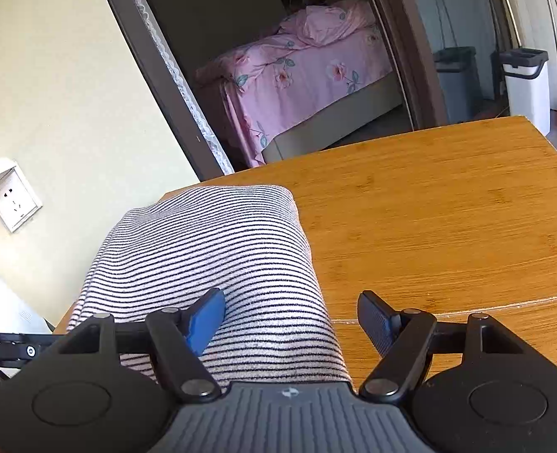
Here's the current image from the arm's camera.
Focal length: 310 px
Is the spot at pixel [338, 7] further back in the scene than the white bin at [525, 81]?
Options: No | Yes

Yes

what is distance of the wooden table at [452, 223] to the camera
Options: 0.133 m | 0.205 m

0.205 m

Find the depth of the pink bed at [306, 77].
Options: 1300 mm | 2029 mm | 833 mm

1300 mm

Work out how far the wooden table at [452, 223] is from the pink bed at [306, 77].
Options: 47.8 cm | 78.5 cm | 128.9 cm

128.9 cm

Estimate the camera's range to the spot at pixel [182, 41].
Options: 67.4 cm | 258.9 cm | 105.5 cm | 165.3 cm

258.9 cm

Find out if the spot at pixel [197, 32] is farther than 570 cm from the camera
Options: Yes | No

No

